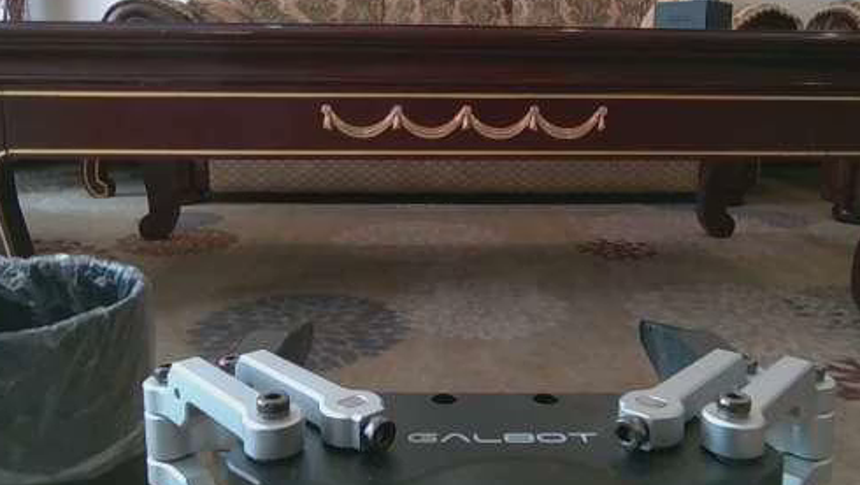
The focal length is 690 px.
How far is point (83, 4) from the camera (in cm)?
301.2
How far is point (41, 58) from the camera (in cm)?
103.7
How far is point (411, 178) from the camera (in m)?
2.254
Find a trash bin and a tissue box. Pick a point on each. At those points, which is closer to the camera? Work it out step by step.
Trash bin: pixel (21, 355), depth ≈ 46.6 cm
Tissue box: pixel (673, 13), depth ≈ 143.5 cm
Comparison: 46.6 < 143.5
Closer: trash bin
